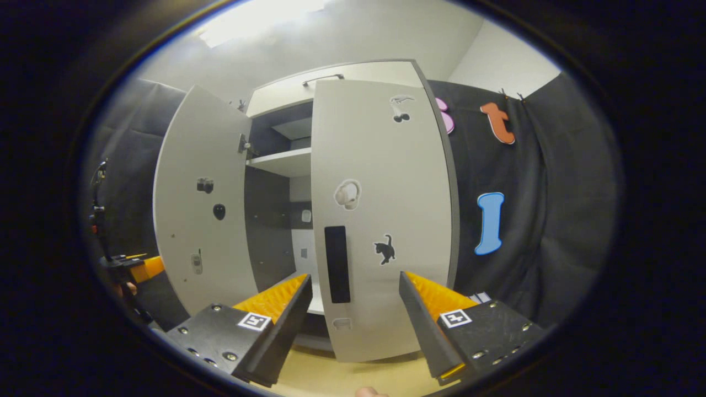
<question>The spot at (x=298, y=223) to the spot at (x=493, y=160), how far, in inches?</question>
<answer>34.9</answer>
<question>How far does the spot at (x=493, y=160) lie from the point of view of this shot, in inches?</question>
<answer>23.1</answer>
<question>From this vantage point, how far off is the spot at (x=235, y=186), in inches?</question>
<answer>14.1</answer>
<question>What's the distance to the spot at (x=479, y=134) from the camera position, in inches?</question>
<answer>23.5</answer>
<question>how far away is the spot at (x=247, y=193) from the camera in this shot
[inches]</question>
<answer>16.3</answer>
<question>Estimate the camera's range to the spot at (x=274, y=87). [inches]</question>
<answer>15.7</answer>
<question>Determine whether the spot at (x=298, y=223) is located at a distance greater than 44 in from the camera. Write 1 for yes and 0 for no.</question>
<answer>0</answer>
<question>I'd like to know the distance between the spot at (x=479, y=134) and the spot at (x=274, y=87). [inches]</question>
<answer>33.0</answer>
